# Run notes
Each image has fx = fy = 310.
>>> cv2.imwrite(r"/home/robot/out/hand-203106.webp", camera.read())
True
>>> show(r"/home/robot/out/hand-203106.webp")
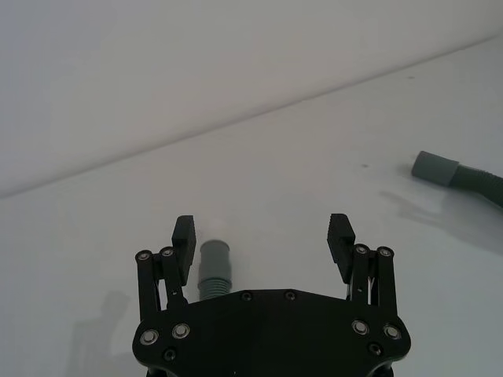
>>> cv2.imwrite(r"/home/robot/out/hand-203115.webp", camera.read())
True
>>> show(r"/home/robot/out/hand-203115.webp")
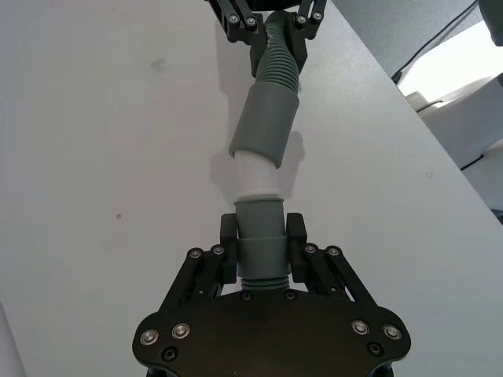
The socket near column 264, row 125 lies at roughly 17.6 cm from the camera.
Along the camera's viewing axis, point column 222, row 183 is 28.7 cm out.
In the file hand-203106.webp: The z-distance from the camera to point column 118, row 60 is 30.2 cm.
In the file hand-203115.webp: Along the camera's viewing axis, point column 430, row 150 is 28.6 cm out.
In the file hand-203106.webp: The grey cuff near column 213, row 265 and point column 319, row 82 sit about 30.8 cm from each other.
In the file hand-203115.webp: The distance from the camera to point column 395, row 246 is 26.6 cm.
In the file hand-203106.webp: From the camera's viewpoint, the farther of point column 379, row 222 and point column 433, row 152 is point column 433, row 152.
